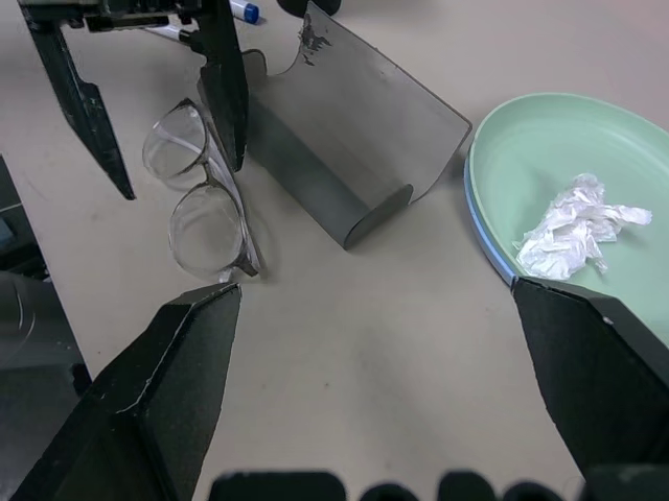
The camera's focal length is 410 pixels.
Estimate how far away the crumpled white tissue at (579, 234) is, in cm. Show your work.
True size ≈ 4.0 cm
Endpoints: (549, 206), (602, 255)
Apparent size = √((602 − 549)² + (255 − 206)²) = 72 px
Depth = focal length × true size ÷ apparent size = 410 × 4.0 ÷ 72 = 22.8 cm
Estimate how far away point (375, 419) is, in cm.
19.2
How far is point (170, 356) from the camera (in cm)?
6.7
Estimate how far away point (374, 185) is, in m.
0.24
